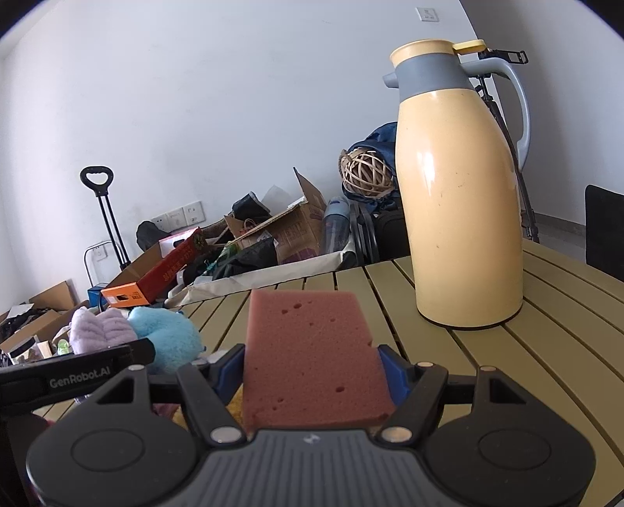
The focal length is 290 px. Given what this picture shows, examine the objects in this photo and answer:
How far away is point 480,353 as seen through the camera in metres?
0.240

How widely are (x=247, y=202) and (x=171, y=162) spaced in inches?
18.53

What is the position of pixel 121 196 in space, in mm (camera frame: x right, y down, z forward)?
(-903, -399, 1102)

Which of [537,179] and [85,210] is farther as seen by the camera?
[537,179]

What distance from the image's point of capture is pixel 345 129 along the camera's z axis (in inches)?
39.83

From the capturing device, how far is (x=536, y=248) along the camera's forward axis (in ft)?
1.378

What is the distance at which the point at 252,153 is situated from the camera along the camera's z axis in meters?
1.053

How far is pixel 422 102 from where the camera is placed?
9.28 inches

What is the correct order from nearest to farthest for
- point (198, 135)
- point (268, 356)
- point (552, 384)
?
point (268, 356), point (552, 384), point (198, 135)

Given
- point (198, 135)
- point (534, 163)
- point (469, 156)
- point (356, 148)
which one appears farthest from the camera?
point (534, 163)

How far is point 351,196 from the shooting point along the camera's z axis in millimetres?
998

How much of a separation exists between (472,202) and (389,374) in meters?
0.205

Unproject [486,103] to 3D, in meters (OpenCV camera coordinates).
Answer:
(0.575, -0.591, 0.698)

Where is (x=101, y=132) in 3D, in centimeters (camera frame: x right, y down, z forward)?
(-103.5, -73.3, 99.4)

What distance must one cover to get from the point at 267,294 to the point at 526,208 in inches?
38.31

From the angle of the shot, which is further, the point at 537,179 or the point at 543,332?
the point at 537,179

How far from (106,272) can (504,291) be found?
5.201 ft

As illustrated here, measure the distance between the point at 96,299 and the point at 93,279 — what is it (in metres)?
0.218

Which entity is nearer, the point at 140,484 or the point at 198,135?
the point at 140,484

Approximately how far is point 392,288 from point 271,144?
86.3 cm

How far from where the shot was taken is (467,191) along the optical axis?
235mm

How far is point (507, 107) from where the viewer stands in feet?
4.324

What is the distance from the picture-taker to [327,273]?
1.929 ft
